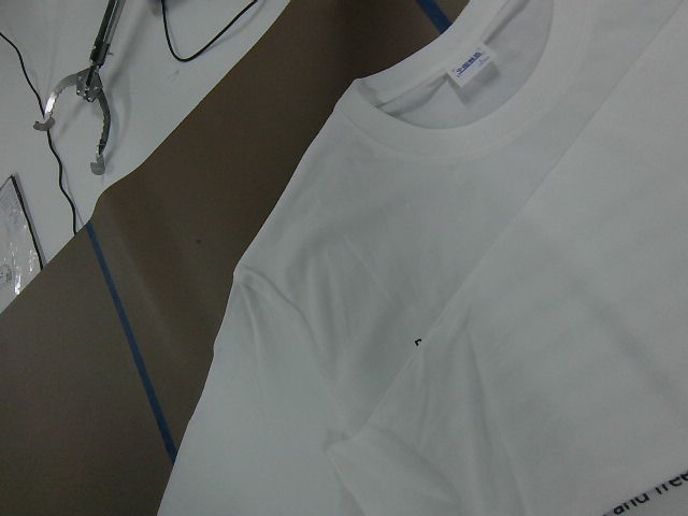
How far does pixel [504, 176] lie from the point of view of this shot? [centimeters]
Roughly 33.3 centimeters from the viewpoint.
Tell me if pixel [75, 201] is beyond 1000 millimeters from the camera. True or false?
false
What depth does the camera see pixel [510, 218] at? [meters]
Roughly 0.328 meters from the viewpoint.
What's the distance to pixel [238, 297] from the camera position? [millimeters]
Roughly 431 millimeters from the viewpoint.
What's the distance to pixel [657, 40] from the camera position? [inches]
11.7 inches from the camera.
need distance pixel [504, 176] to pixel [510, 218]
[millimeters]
Looks like 29 millimeters.
